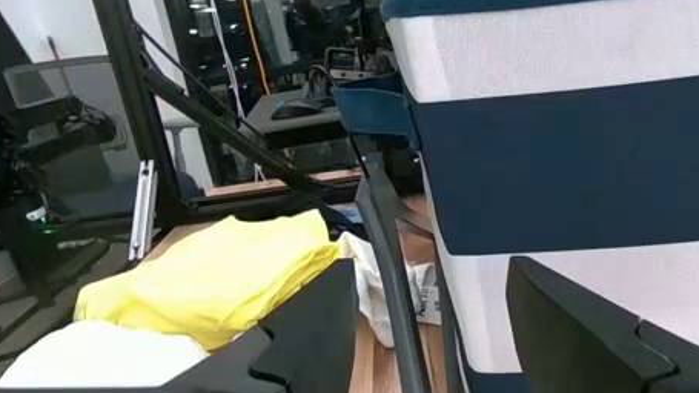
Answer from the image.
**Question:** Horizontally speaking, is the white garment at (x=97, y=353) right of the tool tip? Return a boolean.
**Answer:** false

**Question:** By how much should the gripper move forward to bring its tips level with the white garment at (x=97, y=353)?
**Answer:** 91mm

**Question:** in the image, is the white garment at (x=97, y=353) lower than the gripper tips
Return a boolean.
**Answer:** true

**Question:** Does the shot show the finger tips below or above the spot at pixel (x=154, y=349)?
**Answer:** above

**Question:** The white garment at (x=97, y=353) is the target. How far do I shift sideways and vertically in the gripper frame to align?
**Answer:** left 147mm; down 95mm

